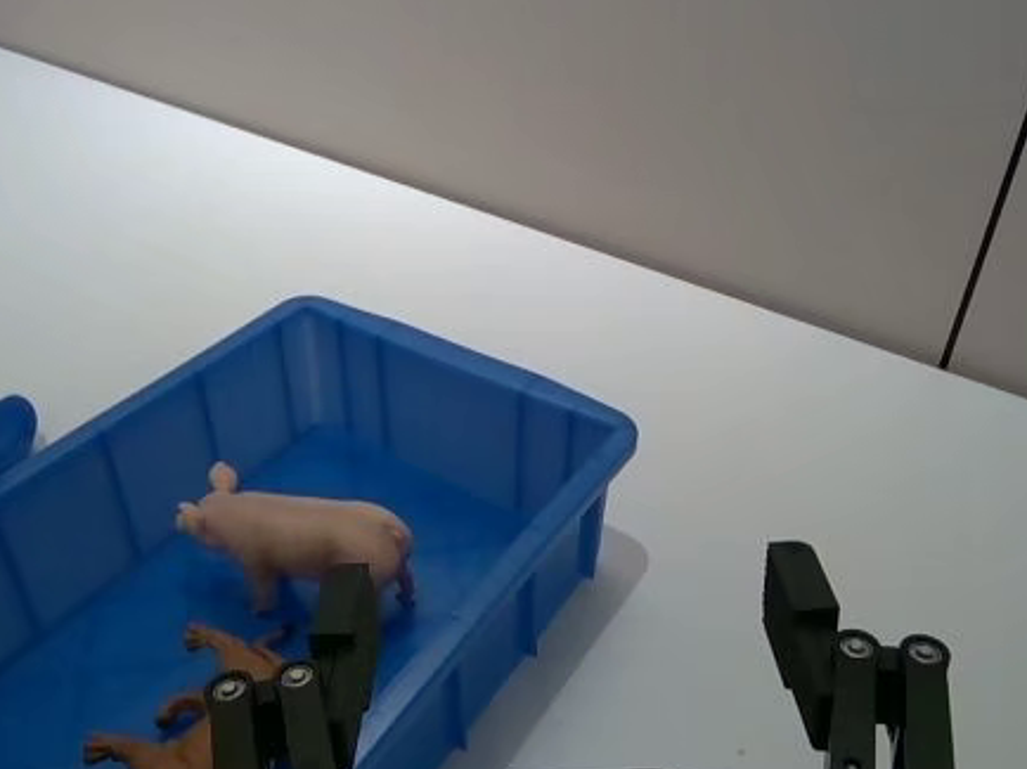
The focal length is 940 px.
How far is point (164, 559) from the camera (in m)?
0.385
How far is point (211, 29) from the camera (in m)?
0.756
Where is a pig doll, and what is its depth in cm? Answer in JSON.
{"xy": [280, 535], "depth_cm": 34.3}
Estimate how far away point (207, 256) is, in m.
0.604
